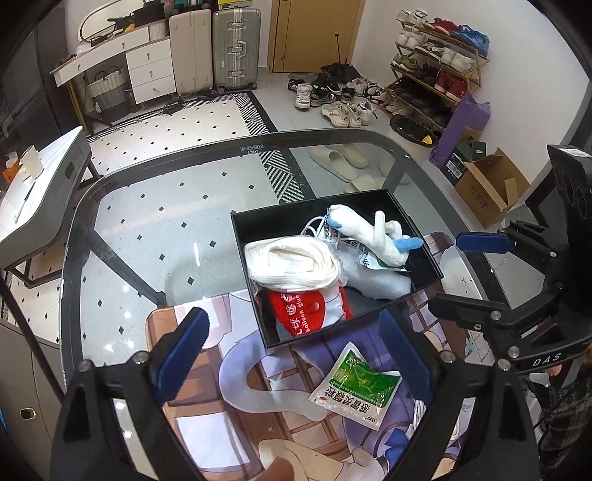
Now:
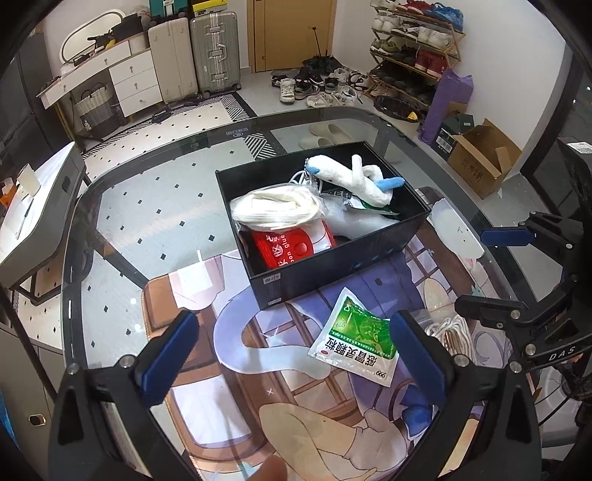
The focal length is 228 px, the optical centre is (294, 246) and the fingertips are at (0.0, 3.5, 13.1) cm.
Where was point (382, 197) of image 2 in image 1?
[398, 258]
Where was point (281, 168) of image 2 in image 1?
[299, 212]
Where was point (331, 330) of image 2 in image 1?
[332, 379]
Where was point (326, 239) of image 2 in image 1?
[339, 298]
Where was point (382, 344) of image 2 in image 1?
[376, 395]
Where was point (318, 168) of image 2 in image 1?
[340, 224]
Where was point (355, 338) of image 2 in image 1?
[353, 388]
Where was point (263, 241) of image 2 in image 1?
[278, 298]
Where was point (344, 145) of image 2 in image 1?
[367, 193]
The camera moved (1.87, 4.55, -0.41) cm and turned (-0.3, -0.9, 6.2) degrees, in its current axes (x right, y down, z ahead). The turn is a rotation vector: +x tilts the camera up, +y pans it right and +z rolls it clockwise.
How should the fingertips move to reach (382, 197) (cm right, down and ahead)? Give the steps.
In image 1: (398, 258)
Lens distortion: too large to triangulate
Estimated depth ≈ 19.8 cm
Right of the camera ≈ 8.1 cm
Down from the camera ≈ -4.6 cm
Offset = (right, down, depth) - fingertips = (8.1, -4.6, 19.8) - (0.0, 3.5, 13.1) = (8.1, -8.1, 6.7) cm
Would closing now pinch that exact spot? no
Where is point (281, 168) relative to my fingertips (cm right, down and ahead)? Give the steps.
In image 1: (299, 212)
Lens distortion: too large to triangulate
Estimated depth ≈ 21.9 cm
Right of the camera ≈ -1.3 cm
Down from the camera ≈ -7.8 cm
Offset = (right, down, depth) - fingertips = (-1.3, -7.8, 21.9) - (0.0, 3.5, 13.1) = (-1.3, -11.3, 8.8) cm
Would closing now pinch that exact spot? no
